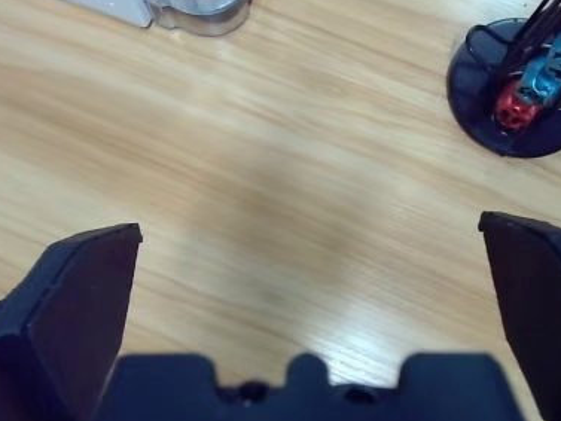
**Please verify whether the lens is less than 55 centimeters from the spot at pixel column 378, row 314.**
Yep

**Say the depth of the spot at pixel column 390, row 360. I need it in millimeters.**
It's roughly 296 millimeters from the lens.

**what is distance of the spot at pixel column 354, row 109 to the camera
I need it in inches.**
Roughly 13 inches.

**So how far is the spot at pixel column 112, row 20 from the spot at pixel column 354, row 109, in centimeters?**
20 centimeters

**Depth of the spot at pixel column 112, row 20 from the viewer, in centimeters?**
Somewhere near 36 centimeters.

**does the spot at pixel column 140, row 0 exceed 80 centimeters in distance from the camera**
Nope

